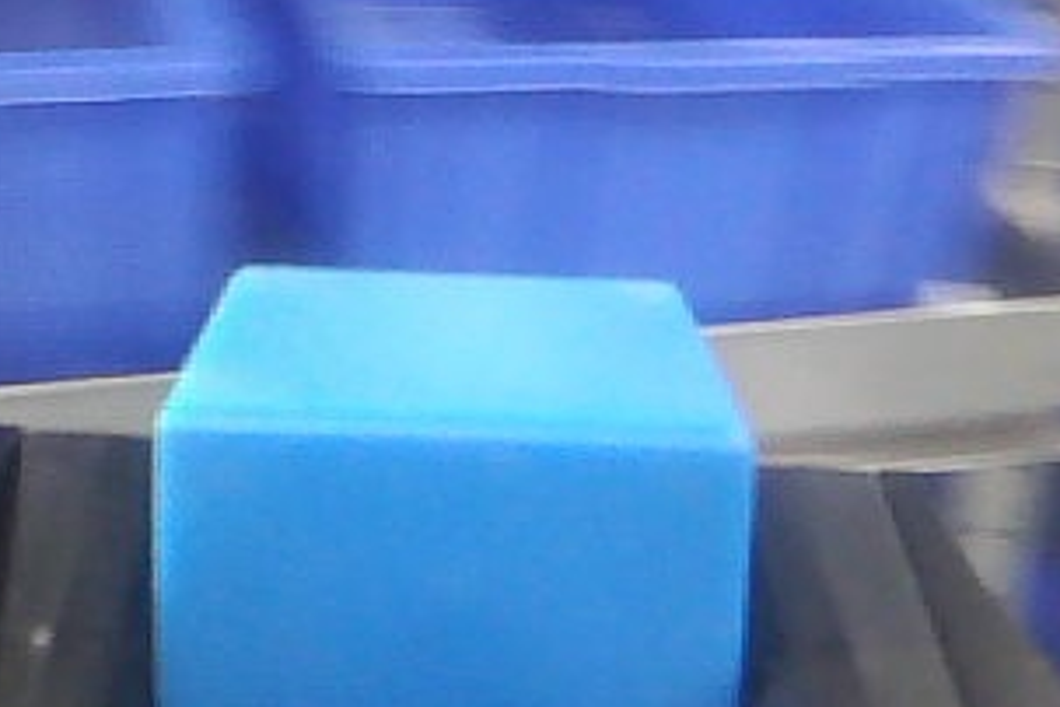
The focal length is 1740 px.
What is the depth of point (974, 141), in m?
0.840
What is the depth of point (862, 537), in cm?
10.6
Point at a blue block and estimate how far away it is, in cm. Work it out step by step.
Pixel: (453, 558)
Opposite edges: (159, 611), (743, 632)
Apparent span = √((743 - 159)² + (632 - 611)²) = 584 px
Real span ≈ 3.4 cm
Depth = focal length × real span / apparent span = 1740 × 3.4 / 584 = 10.1 cm
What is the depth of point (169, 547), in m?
0.101
